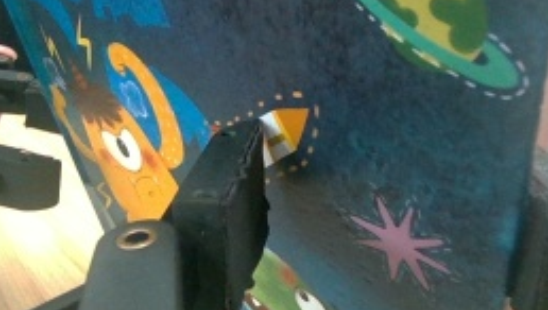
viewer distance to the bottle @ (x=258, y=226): Bottle not visible.
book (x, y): (x=387, y=35)
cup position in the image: Not in this picture.
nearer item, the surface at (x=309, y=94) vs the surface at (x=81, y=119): The surface at (x=309, y=94).
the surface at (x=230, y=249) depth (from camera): 0.075 m.
